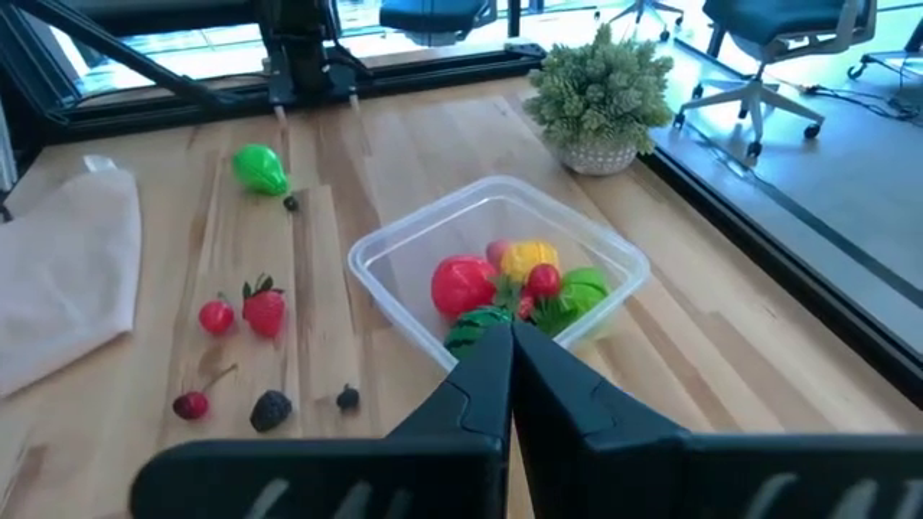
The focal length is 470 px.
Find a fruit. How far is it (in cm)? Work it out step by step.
Position in the image: (463, 289)
Opposite edges: (431, 286), (493, 286)
Size in the image = 493 - 431 = 62 px
Real size ≈ 4.8 cm
Depth = focal length · real size / size in the image = 470 · 4.8 / 62 = 36.4 cm
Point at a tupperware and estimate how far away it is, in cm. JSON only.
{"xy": [492, 222], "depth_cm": 47.4}
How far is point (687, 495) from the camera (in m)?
0.04
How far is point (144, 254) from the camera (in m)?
0.46
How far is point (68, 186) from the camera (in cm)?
50.3
